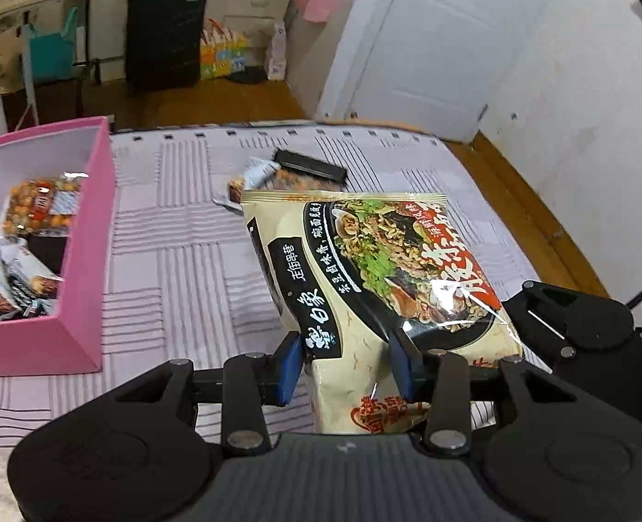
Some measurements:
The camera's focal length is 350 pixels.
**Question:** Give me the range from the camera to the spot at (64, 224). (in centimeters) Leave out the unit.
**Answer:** 34.7

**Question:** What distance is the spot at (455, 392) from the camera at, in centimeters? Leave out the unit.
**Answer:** 7.8

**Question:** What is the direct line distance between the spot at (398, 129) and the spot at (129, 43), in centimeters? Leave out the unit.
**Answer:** 127.0

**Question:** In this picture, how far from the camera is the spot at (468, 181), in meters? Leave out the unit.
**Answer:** 0.655

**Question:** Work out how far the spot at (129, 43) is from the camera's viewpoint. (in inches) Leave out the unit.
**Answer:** 43.8

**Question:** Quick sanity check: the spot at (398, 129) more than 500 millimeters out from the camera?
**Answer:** yes

